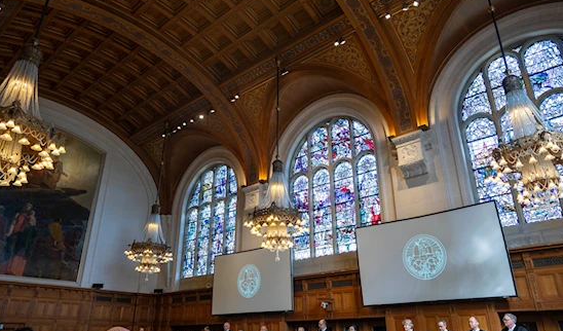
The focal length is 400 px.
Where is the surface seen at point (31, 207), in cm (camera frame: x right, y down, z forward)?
(-797, 133, 1265)

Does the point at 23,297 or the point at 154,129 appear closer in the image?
the point at 23,297

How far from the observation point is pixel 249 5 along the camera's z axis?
33.4 ft

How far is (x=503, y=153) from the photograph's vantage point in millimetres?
5683

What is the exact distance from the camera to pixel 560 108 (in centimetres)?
835

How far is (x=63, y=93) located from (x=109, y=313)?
7.80 meters

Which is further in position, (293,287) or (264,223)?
(293,287)

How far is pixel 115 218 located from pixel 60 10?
7.27 m

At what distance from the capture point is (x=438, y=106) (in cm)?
995

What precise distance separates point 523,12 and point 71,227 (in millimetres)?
14423

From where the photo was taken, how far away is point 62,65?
1272 cm

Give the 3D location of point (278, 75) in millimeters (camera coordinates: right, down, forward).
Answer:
(-75, -2622, 11566)

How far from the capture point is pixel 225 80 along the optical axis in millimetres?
12266

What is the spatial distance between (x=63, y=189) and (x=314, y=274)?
9.10m

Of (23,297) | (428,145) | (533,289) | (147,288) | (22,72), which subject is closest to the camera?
(22,72)

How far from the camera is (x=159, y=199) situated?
52.3 ft

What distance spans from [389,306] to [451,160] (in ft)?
12.1

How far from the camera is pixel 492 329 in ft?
24.8

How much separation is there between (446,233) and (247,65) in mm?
7247

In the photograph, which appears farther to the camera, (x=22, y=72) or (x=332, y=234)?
(x=332, y=234)

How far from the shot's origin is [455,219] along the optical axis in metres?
8.42

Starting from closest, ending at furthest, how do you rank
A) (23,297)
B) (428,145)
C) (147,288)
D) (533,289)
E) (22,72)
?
(22,72)
(533,289)
(428,145)
(23,297)
(147,288)

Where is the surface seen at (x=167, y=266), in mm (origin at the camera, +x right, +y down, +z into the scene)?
(-4274, 3810, 14928)
